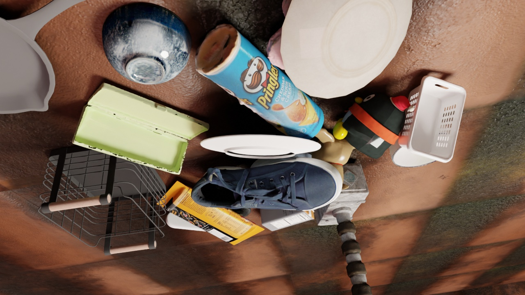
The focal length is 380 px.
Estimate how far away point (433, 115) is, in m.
0.60
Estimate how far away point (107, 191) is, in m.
0.66
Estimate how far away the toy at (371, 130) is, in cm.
63.6
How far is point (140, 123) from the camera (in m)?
0.59
